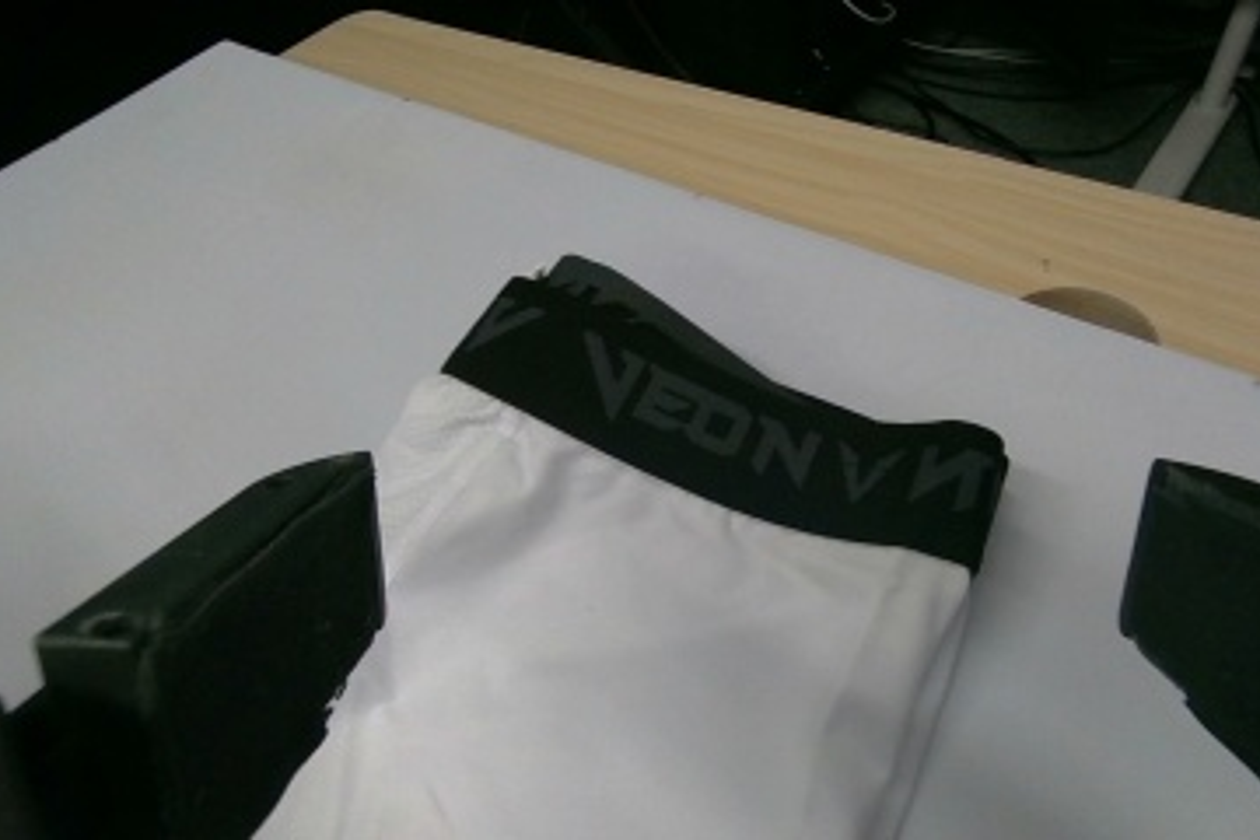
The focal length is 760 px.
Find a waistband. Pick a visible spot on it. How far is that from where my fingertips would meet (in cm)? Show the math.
Where the fingertips would meet: at (734, 464), depth ~ 11.2 cm
Waistband: at (579, 348), depth ~ 20.8 cm
Forward = object depth - fingertip depth = 20.8 - 11.2 = 9.6 cm
Right of the fingertips ~ -3.5 cm
Down from the fingertips ~ -2.6 cm
Distance = sqrt(forward**2 + right**2 + down**2) = sqrt(9.6**2 + (-3.5)**2 + (-2.6)**2) = 10.5 cm
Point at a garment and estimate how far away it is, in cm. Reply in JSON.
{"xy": [684, 547], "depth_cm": 19.5}
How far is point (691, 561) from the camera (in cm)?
19.4
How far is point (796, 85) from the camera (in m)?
1.391
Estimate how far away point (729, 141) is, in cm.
36.8
